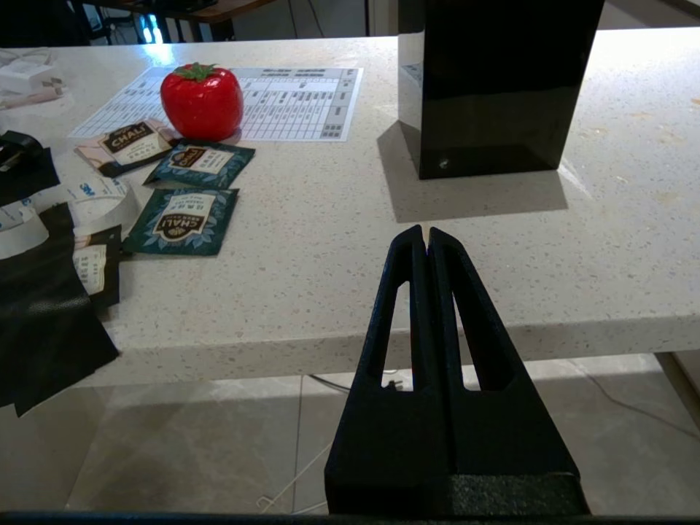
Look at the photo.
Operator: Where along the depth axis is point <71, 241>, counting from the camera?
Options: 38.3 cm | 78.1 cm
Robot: 38.3 cm
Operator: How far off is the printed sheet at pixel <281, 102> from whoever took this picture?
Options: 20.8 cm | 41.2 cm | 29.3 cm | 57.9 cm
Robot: 57.9 cm
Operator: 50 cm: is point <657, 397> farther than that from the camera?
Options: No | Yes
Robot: Yes
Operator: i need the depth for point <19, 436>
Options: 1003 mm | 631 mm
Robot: 1003 mm
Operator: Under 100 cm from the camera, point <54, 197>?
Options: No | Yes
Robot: Yes
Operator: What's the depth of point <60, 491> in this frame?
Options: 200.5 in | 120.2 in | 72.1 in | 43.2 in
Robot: 43.2 in
